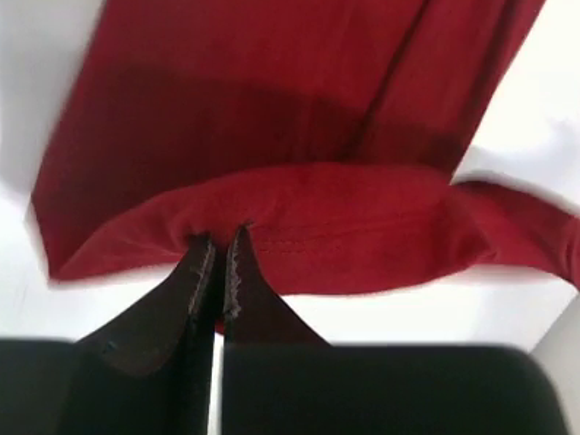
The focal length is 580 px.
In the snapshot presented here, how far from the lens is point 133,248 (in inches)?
8.41

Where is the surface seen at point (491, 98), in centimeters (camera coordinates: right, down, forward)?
(12.4, -7.4, 35.9)

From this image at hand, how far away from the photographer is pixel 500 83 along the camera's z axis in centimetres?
37.0

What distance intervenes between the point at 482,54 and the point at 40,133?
0.244 m

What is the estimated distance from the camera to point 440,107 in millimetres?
331

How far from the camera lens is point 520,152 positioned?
0.445 metres

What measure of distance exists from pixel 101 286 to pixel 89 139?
8.3 centimetres

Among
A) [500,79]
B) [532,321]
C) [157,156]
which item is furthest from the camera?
[532,321]

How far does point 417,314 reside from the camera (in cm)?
50.5

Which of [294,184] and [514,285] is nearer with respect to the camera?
[294,184]

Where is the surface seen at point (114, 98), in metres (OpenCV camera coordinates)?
(-0.067, -0.045, 0.211)

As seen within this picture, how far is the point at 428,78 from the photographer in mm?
311

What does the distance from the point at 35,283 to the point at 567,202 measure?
1.617 feet

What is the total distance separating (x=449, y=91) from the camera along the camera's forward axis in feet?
1.079

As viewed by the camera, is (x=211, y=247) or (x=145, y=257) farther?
(x=145, y=257)

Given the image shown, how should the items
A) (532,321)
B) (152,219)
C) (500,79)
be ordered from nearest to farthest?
(152,219) < (500,79) < (532,321)

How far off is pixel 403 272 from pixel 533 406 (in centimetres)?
24.8

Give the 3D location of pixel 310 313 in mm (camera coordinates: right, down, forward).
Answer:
(13, 64, 396)

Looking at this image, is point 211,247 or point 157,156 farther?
point 157,156

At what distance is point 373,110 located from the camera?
0.298 m

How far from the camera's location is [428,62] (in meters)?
0.305

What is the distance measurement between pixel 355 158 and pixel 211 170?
0.289 ft

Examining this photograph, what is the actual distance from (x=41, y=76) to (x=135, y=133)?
0.144ft
